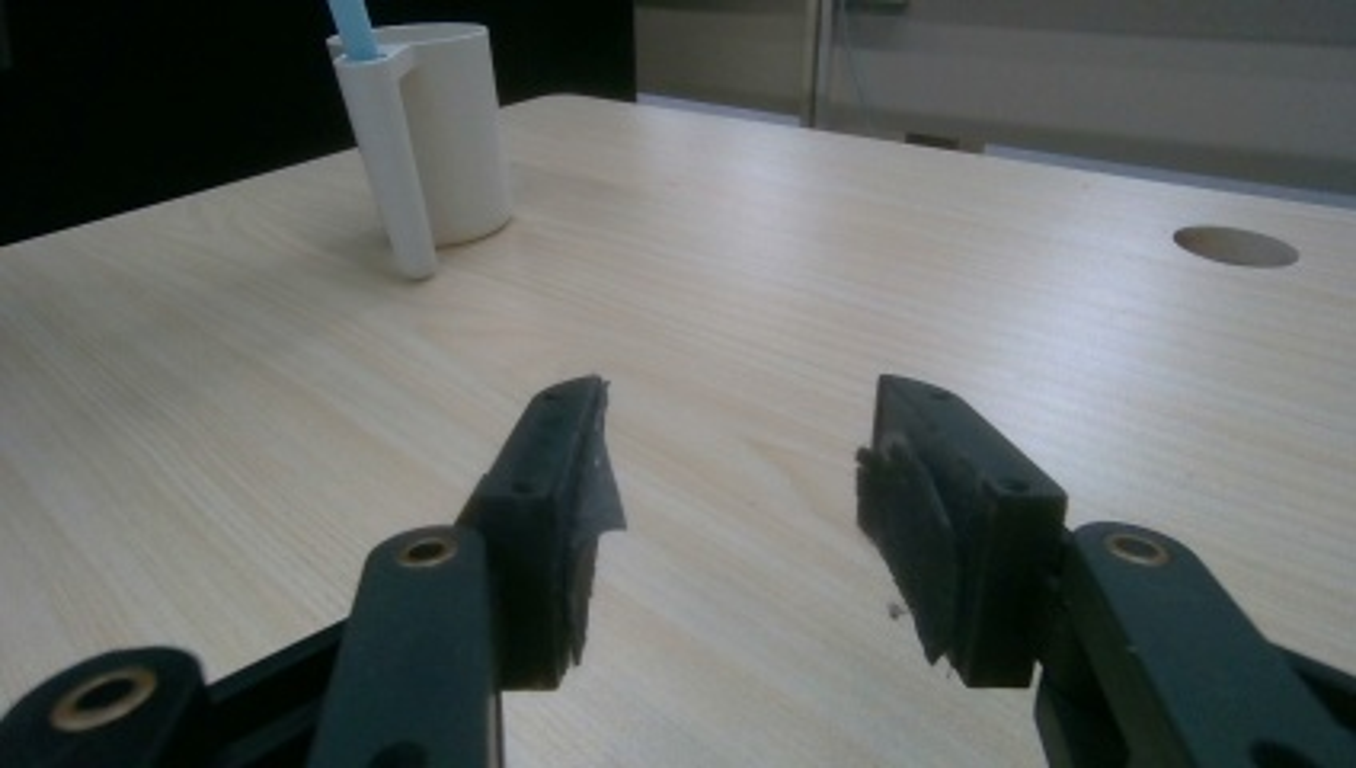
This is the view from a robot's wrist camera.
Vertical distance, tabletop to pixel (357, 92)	3.3 in.
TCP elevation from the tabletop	2.9 in.
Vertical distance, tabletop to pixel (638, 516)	0.0 in.
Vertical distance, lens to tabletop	5.7 in.
